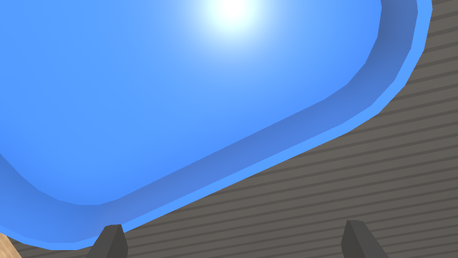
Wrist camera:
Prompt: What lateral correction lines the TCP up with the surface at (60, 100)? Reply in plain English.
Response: Roughly 4.9 inches left.

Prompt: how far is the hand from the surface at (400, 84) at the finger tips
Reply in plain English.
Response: Looks like 5.1 inches.

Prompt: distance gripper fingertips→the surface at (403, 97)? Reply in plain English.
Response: roughly 7.2 inches

